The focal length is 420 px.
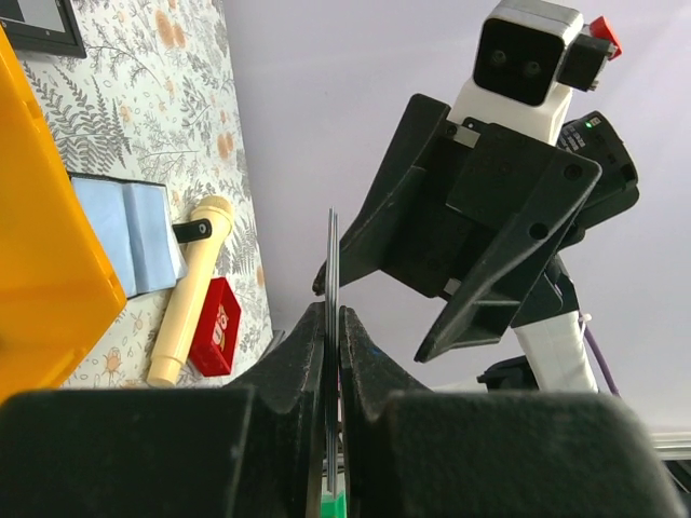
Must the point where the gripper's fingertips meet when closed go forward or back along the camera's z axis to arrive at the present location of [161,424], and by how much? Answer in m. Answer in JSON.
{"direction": "back", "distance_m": 0.117}

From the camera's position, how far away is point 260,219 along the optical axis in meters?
0.822

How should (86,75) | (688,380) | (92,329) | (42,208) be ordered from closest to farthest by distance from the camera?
(42,208)
(92,329)
(86,75)
(688,380)

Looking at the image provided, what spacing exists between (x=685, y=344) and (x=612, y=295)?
0.570 feet

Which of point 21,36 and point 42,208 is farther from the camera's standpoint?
point 21,36

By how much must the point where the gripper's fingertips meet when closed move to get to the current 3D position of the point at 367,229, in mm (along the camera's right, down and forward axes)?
(16, -34, 54)

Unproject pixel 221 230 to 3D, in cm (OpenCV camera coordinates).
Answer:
(-13.3, -3.7, 48.5)

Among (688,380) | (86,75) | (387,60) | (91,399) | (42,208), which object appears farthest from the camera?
(688,380)

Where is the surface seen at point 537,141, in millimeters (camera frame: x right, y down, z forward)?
(101, -61, 212)

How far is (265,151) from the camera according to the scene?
0.795 metres

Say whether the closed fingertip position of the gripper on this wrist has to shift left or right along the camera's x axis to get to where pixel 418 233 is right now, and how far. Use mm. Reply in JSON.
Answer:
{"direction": "right", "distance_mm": 49}

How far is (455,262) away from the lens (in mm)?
239

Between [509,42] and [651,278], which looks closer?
[509,42]

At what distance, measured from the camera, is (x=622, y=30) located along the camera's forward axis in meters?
0.669

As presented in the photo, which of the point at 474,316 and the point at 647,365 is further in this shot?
the point at 647,365

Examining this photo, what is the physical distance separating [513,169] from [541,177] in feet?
0.065

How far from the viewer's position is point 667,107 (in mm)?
689

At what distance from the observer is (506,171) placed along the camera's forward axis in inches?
8.66

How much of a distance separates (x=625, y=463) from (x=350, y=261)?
0.173 meters

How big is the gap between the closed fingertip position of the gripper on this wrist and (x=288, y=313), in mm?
726

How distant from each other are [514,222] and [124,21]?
41.5cm

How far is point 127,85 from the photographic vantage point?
398 millimetres

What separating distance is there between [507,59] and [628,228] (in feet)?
2.236

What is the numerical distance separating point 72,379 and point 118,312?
0.104 metres

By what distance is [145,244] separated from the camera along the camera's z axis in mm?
375

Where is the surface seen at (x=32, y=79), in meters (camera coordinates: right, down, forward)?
(-0.207, -0.124, 0.283)

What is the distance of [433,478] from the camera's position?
0.030 metres
